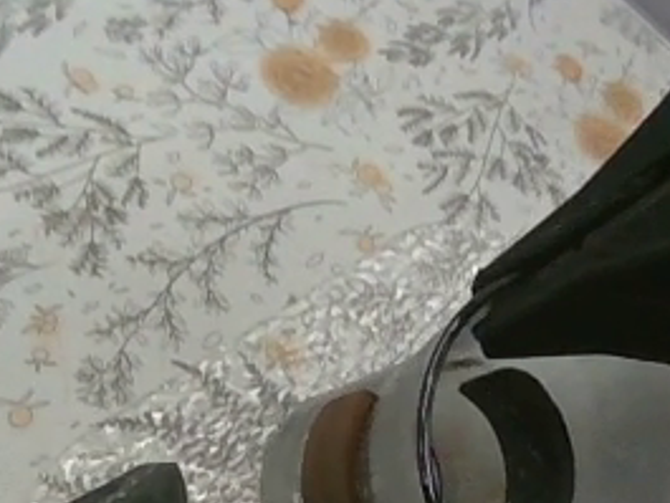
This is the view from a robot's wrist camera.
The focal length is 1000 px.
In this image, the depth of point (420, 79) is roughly 559 millimetres.
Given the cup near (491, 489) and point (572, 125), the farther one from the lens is point (572, 125).
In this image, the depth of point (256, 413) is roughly 420 millimetres.
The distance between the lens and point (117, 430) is 400 millimetres.
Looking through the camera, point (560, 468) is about 254 millimetres away.
